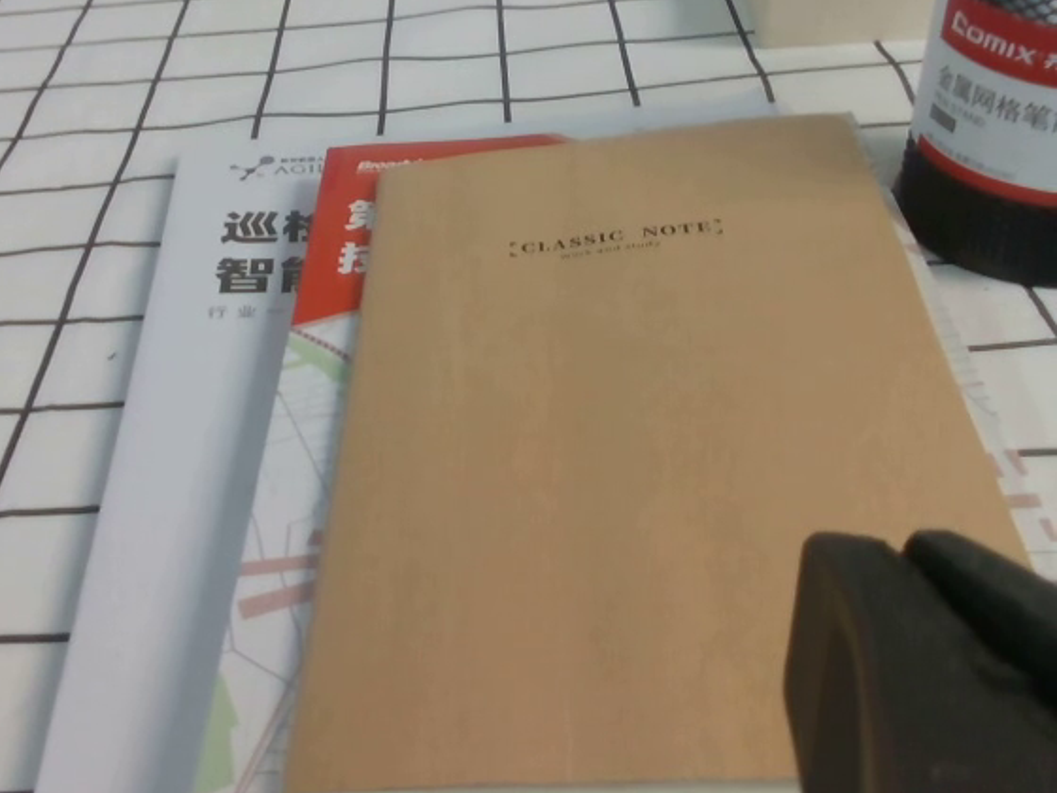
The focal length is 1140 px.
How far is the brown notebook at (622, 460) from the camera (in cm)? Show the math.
Real span: about 15.0 cm
Edge pixels: (337, 462), (990, 459)
Span in the image = sqrt((990 - 337)^2 + (462 - 459)^2) = 653 px
Distance from the camera = focal length * real span / span in the image = 1140 * 15.0 / 653 = 26.2 cm
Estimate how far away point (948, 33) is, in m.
0.31
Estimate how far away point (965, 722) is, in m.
0.08
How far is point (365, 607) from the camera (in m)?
0.25
